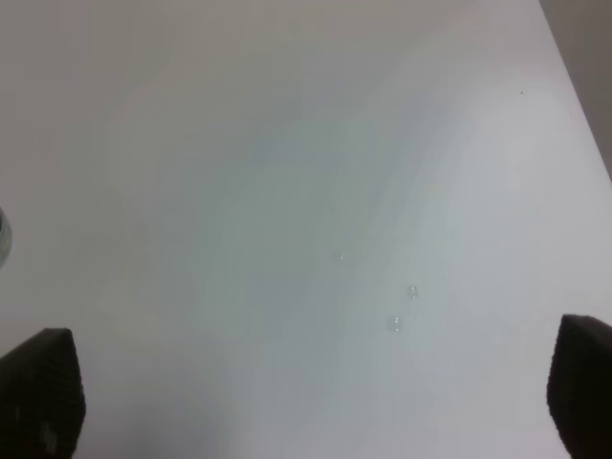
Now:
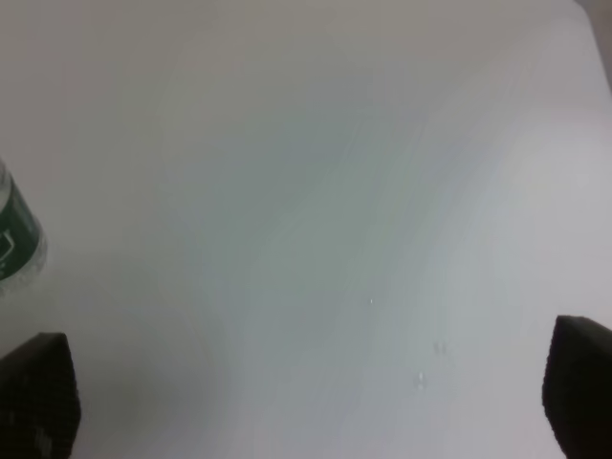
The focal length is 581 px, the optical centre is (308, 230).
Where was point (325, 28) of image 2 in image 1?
[271, 16]
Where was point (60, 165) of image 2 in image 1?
[16, 160]
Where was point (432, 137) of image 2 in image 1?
[382, 107]
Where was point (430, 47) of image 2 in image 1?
[374, 27]
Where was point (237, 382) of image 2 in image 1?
[208, 347]
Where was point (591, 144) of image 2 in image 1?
[534, 102]
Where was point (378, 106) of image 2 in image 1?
[327, 83]
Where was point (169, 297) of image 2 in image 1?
[134, 274]
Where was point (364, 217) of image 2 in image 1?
[323, 184]
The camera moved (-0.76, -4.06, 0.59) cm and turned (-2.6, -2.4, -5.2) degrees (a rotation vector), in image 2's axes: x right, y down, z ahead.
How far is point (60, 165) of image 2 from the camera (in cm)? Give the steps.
Same point in image 1: (16, 160)
Lens distortion: small
Corrected for the turn = (16, 160) rotated by (2.6, 2.4, 5.2) degrees = (52, 110)
Parallax in y = 110 - 165 = -55 px
Pixels from centre = 110 - 230 = -120 px
Depth = (focal length * move down - pixels from centre * move ahead) / parallax = (581 * (-4.06) - (-120) * 0.59) / (-55) = (-2358.86 - (-70.8)) / (-55) = -2288.06 / (-55) = 41.6 cm
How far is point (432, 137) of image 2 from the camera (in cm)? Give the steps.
Same point in image 1: (382, 107)
Lens distortion: small
Corrected for the turn = (382, 107) rotated by (2.6, 2.4, 5.2) degrees = (420, 87)
Parallax in y = 87 - 137 = -50 px
Pixels from centre = 87 - 230 = -143 px
Depth = (focal length * move down - pixels from centre * move ahead) / parallax = (581 * (-4.06) - (-143) * 0.59) / (-50) = (-2358.86 - (-84.37)) / (-50) = -2274.49 / (-50) = 45.5 cm
